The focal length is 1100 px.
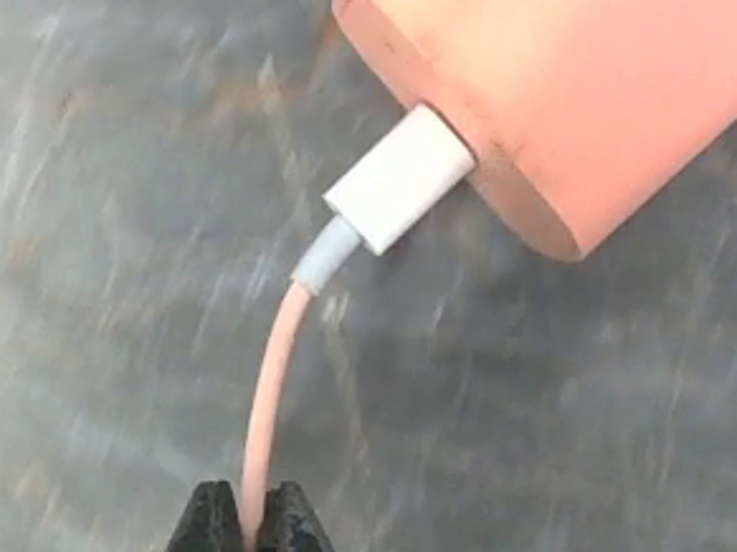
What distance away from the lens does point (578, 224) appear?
5.06 inches

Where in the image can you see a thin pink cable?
[264, 408]

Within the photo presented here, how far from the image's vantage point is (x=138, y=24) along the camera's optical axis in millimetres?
154

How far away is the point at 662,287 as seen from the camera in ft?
0.526

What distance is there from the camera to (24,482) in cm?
16.5

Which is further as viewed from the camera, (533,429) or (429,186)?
(533,429)

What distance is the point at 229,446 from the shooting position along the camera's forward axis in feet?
0.539

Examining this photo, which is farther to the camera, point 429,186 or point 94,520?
point 94,520

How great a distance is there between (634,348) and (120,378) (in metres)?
0.076

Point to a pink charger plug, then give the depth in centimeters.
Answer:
(596, 3), 12.2 centimeters

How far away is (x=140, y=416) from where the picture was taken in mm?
163

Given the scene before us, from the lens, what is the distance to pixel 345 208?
0.132 m

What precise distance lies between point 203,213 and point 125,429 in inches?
1.39

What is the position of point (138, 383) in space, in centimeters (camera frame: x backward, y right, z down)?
(-16.2, -3.5, 1.6)

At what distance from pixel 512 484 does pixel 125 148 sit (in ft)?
0.249

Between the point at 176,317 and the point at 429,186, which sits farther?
the point at 176,317

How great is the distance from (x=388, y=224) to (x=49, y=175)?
56mm

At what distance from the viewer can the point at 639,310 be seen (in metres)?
0.161

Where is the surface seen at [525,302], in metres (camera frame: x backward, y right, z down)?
(-0.161, 0.022, 0.004)
